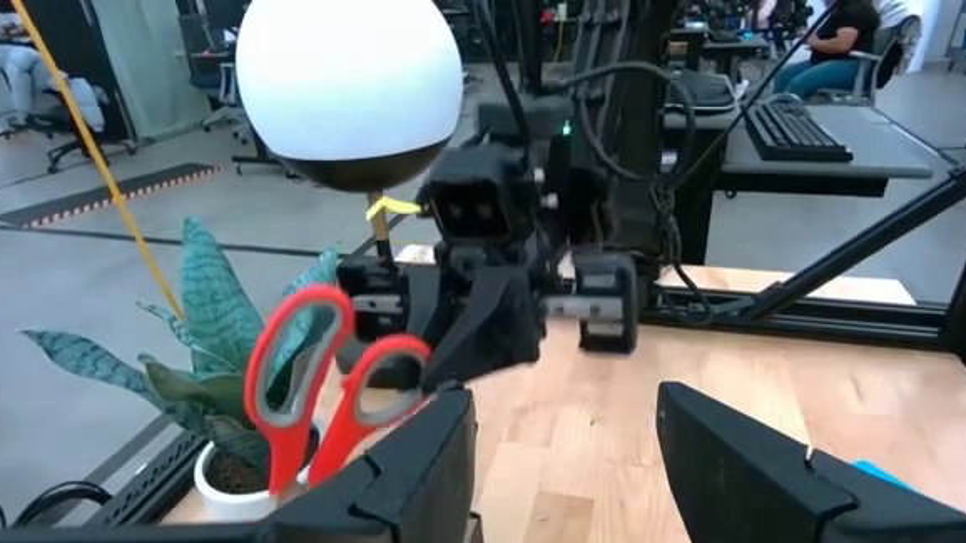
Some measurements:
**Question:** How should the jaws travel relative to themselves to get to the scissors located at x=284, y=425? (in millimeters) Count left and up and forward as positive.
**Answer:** (113, -77, 112)

